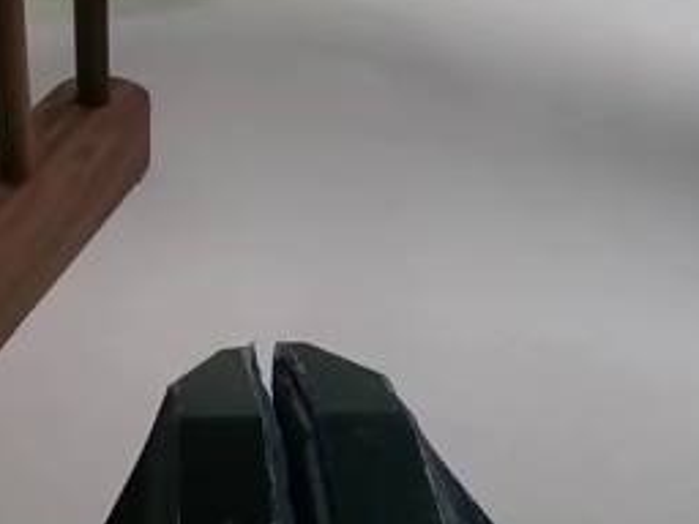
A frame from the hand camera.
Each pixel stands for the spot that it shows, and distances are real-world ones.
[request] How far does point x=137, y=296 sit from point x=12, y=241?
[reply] Approximately 30 millimetres
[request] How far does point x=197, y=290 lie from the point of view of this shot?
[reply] Approximately 218 millimetres
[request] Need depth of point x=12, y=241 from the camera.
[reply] Approximately 195 millimetres
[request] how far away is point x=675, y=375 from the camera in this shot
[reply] Approximately 216 millimetres
